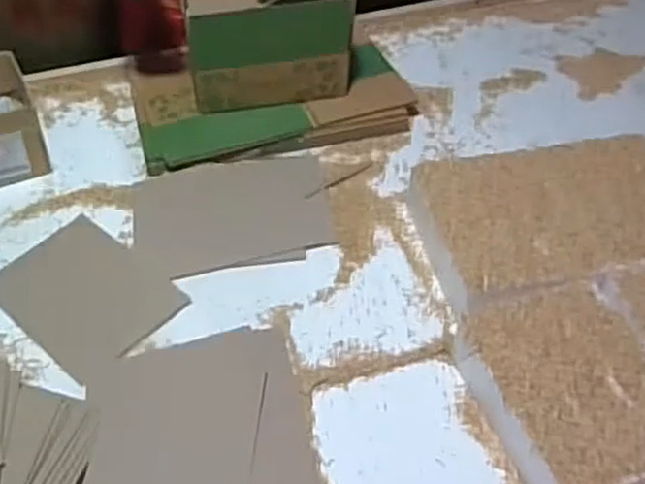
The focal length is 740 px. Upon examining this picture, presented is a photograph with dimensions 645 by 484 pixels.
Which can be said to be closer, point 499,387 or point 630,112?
point 499,387

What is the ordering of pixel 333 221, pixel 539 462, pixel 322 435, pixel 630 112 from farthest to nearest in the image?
pixel 630 112, pixel 333 221, pixel 322 435, pixel 539 462

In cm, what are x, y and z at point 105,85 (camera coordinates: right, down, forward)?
(-38.2, -27.5, 128.3)

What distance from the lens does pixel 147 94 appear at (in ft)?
4.00

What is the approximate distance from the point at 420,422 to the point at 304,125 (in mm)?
526

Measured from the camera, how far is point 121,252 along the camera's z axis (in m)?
1.02

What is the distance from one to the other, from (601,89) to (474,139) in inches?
11.03

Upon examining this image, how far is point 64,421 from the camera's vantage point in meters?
0.81

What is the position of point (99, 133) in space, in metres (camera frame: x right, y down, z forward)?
(-0.368, -0.179, 1.203)

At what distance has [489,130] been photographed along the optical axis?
1249 mm

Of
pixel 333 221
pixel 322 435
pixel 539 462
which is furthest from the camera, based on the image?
pixel 333 221

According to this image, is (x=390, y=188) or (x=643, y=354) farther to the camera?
(x=390, y=188)

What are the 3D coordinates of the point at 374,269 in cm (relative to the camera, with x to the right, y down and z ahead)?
(7.2, 3.7, 102.5)

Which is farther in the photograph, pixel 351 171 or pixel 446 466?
pixel 351 171

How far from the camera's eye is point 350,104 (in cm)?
122.1

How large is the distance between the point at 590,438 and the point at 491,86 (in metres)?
0.74

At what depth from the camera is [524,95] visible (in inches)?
52.14

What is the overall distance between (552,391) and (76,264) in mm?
633

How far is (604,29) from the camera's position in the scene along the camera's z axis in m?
1.49

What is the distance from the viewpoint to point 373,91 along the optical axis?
1.25 m

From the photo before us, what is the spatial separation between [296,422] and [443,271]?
31.3cm

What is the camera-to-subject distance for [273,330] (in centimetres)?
93.4

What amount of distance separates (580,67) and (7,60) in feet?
3.25
